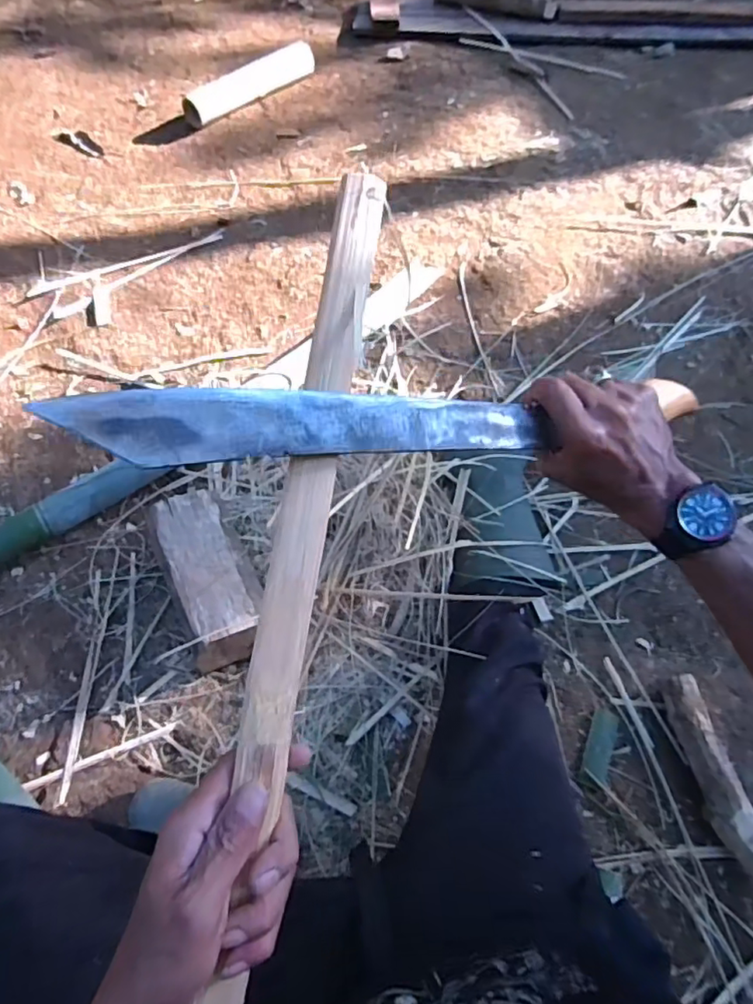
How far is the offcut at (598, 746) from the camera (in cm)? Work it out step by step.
Edge pixels: (609, 709), (593, 780)
True span ~ 10.8 cm
Span in the image = sqrt((609 - 593)**2 + (780 - 709)**2) = 73 px
Focal length ~ 580 px
Depth = focal length * true span / span in the image = 580 * 10.8 / 73 = 85.8 cm
